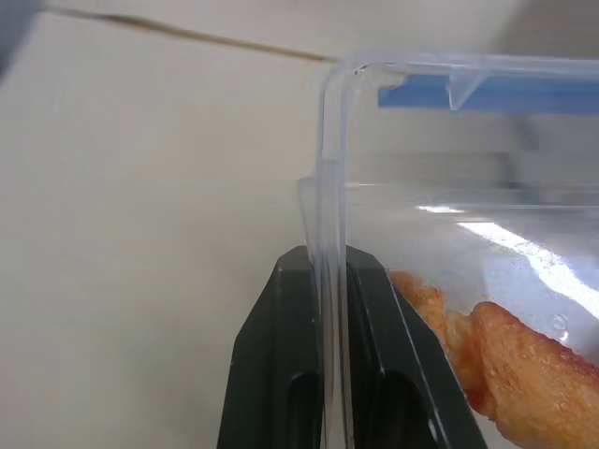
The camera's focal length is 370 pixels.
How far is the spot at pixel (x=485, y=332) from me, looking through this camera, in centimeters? 9.4 centimeters
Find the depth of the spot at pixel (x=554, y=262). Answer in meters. 0.122 meters
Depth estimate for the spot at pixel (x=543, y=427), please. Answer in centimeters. 7.7 centimeters
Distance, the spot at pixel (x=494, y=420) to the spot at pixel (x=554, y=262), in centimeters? 6.9 centimeters
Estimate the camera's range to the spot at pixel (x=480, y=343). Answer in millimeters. 92 millimeters
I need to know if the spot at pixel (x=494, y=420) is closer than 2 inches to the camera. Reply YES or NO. NO
